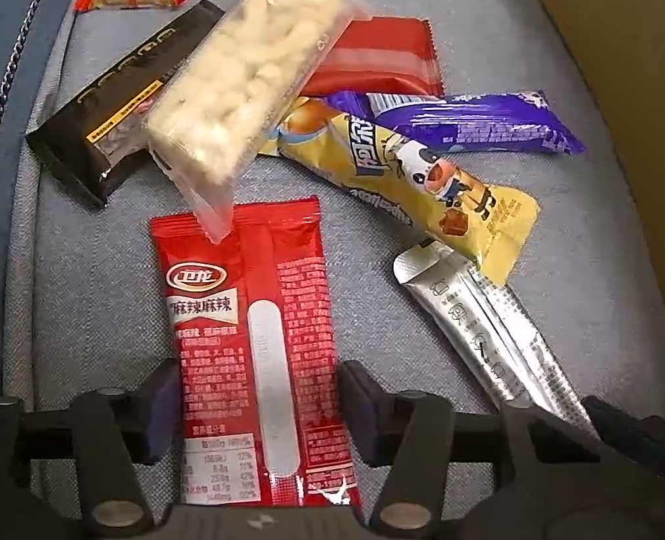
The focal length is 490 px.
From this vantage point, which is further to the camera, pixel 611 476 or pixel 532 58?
pixel 532 58

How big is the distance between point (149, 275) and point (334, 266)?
0.232ft

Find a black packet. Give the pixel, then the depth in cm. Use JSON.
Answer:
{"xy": [121, 91], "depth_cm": 18.3}

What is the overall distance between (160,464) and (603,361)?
184 mm

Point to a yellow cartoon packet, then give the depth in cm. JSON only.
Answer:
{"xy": [417, 183], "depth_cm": 16.0}

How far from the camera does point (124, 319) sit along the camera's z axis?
169 millimetres

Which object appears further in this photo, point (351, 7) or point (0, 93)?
point (351, 7)

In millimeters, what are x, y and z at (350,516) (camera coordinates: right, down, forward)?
(3, 35, 63)

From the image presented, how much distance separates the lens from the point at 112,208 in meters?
0.18

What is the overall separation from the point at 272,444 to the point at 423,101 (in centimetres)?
14.6

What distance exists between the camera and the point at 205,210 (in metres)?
0.17

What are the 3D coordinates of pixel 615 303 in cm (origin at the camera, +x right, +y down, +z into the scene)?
(13.4, 1.6, 20.4)

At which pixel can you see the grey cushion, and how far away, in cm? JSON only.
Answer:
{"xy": [575, 235], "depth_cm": 21.2}

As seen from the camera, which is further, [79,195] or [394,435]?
[79,195]

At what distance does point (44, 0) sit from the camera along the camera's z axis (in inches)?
7.39

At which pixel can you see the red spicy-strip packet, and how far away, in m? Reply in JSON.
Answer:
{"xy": [259, 360], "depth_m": 0.149}

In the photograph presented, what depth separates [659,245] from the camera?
0.698 ft

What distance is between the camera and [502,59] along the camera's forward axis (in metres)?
0.24

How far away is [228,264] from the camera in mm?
167

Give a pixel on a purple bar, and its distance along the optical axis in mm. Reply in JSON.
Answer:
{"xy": [463, 123], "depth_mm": 195}

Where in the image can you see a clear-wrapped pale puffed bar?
[246, 77]

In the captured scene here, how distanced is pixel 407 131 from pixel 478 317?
0.08 metres

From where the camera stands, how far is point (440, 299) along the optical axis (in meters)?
0.18
